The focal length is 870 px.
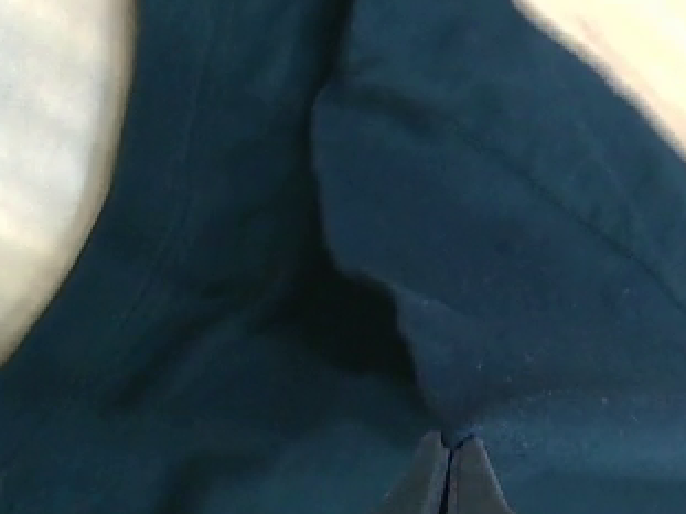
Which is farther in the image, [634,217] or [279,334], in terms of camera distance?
[634,217]

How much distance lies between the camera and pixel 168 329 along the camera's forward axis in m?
0.27

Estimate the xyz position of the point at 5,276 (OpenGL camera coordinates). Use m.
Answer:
(-0.090, -0.006, -0.252)

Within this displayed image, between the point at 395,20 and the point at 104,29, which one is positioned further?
the point at 395,20

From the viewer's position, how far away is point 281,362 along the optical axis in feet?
0.95

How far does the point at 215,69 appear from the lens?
276 mm

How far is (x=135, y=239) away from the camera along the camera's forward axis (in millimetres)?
267

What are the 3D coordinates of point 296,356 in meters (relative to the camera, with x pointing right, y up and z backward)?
(-0.015, -0.034, -0.293)

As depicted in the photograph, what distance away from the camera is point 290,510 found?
0.30 metres

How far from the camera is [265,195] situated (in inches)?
11.31

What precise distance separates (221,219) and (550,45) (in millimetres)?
152

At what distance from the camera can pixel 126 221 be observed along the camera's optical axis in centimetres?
26.5

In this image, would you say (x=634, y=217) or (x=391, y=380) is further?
(x=634, y=217)

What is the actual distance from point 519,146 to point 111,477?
7.23 inches

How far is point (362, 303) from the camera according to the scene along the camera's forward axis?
302 mm

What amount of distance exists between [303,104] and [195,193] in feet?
0.15

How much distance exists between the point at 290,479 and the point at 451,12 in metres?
0.17
